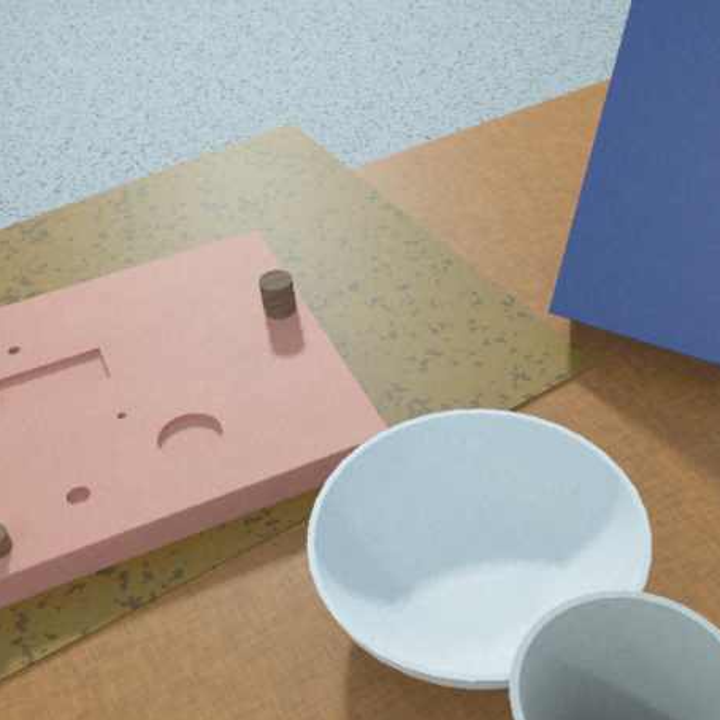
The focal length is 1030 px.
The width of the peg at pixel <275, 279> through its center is 2.0 cm.
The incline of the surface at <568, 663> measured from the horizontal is 83 degrees.
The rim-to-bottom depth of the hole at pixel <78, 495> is 0.4 cm.
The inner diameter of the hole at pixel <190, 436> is 3.5 cm.
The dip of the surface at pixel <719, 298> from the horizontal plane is 58 degrees.
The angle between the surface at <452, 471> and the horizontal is 42 degrees.
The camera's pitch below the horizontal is 41 degrees.
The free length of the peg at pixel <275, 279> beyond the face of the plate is 2.2 cm.
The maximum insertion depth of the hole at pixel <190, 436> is 0.4 cm.
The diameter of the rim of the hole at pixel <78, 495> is 1.2 cm.
